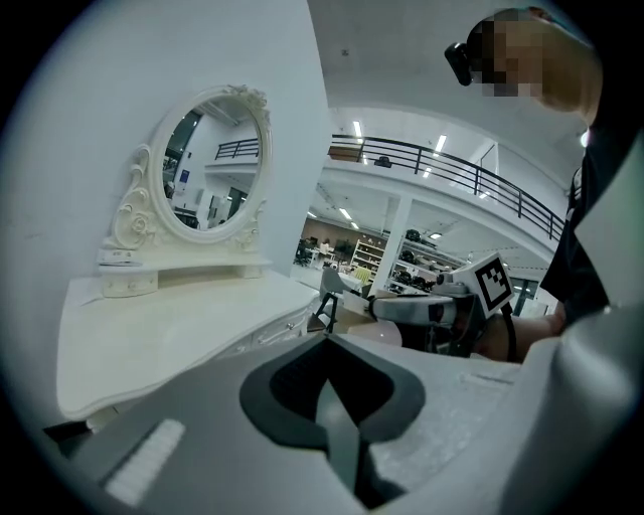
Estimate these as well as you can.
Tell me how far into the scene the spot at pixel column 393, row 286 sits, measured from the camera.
108.5 in

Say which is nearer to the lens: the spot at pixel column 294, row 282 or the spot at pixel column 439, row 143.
The spot at pixel column 294, row 282

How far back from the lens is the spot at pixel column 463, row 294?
5.7 in

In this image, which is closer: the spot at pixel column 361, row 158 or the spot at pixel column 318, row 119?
The spot at pixel column 318, row 119

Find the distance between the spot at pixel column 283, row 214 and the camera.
38.8 in

